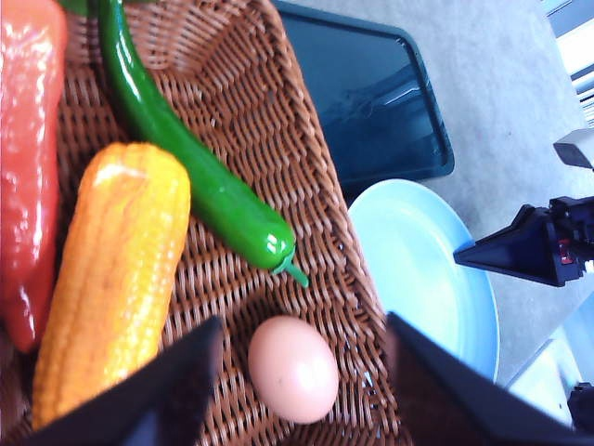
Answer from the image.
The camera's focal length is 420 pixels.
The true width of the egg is 4.4 centimetres.
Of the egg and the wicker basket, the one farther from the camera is the wicker basket.
